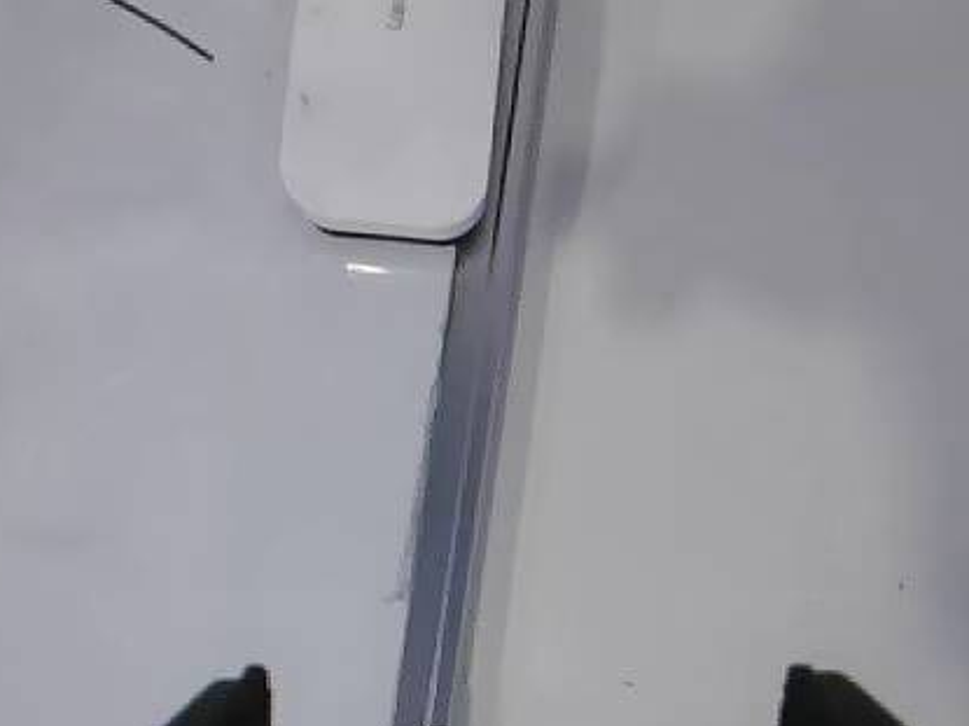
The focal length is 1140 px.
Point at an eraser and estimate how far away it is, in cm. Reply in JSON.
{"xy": [393, 113], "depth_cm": 33.2}
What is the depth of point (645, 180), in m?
0.370
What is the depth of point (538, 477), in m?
0.354
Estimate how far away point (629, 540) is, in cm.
35.0
